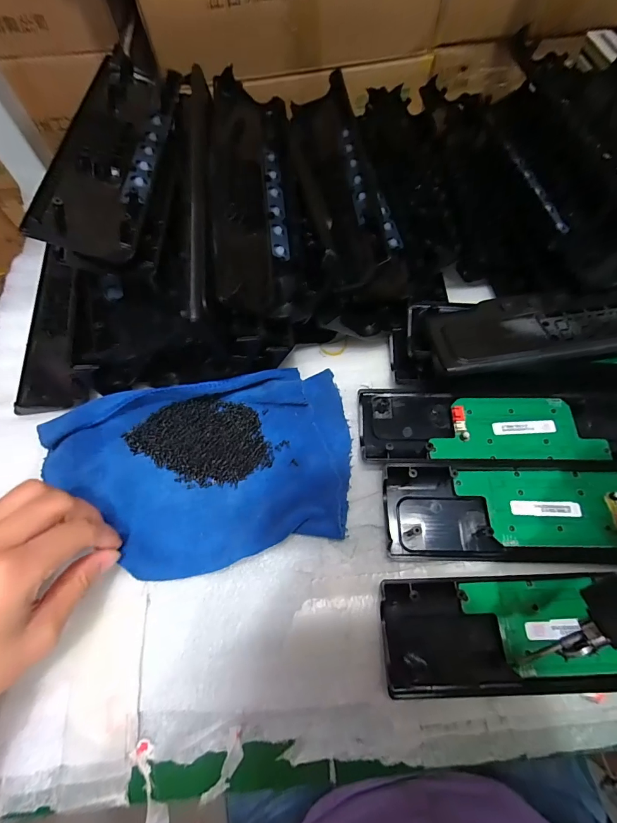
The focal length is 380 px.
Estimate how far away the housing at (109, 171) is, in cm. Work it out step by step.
Endpoints: (173, 72), (95, 264)
Real size ≈ 16.6 cm
Size in the image = √((173 − 95)² + (264 − 72)²) = 207 px
Distance from the camera = focal length × real size / size in the image = 380 × 16.6 / 207 = 30.5 cm
